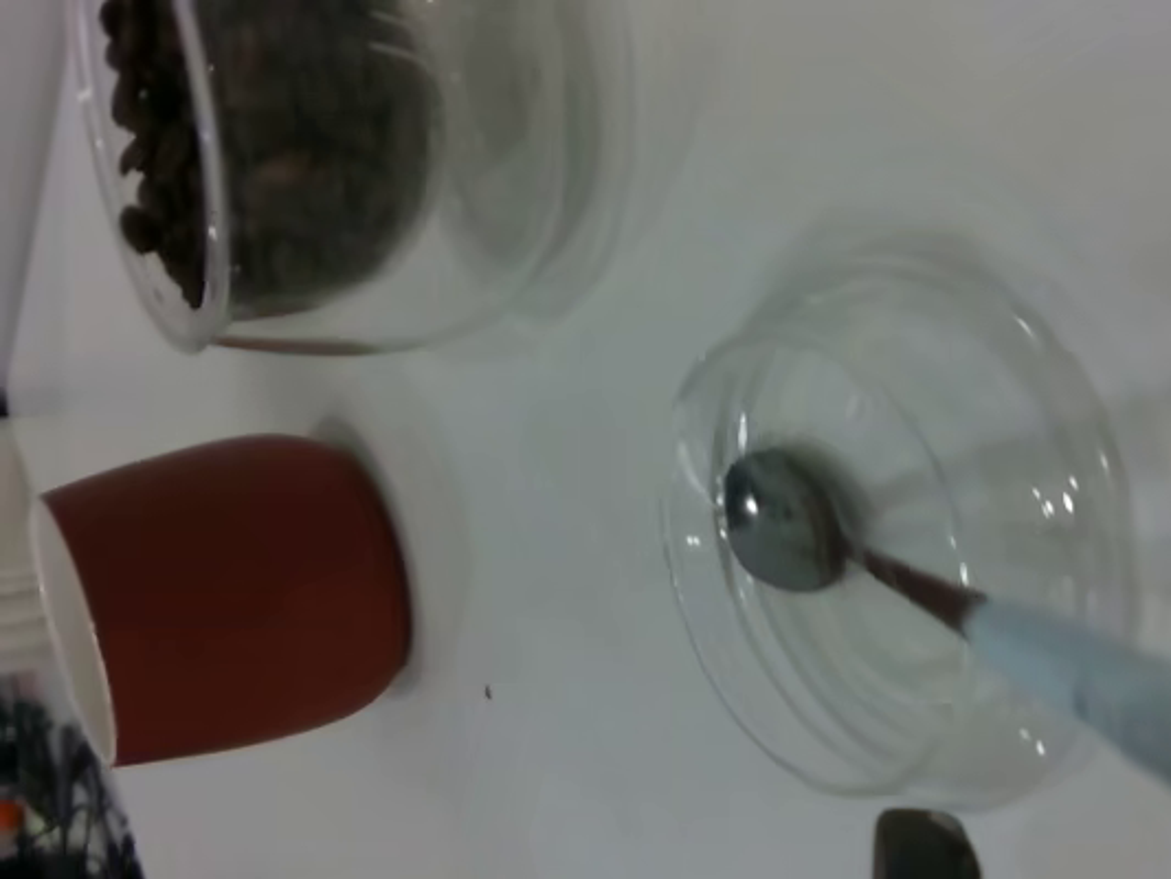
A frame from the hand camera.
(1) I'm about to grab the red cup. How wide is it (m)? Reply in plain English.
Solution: The red cup is approximately 0.112 m in width.
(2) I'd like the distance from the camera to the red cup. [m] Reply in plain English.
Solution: The camera is separated from the red cup by 0.371 m.
